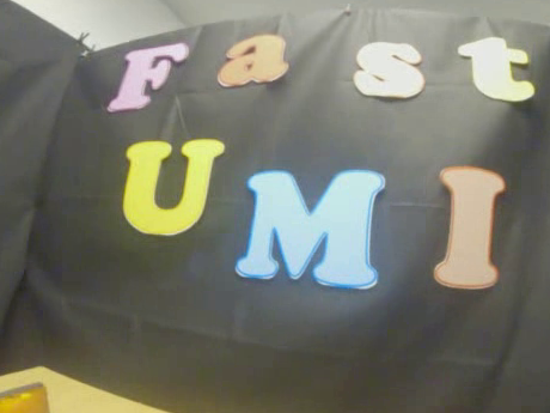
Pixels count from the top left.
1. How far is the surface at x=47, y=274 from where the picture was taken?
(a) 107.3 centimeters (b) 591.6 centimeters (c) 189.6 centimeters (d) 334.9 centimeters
a
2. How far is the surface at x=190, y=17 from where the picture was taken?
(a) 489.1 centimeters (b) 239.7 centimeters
b
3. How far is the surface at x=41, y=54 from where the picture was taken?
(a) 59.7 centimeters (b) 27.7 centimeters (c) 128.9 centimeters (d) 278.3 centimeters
c
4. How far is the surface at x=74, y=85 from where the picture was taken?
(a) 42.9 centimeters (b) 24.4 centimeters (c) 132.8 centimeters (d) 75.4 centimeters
c
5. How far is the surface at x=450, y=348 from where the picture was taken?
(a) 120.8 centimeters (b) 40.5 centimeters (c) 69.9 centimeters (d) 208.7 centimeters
c
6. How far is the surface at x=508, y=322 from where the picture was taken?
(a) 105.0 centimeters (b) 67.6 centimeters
b
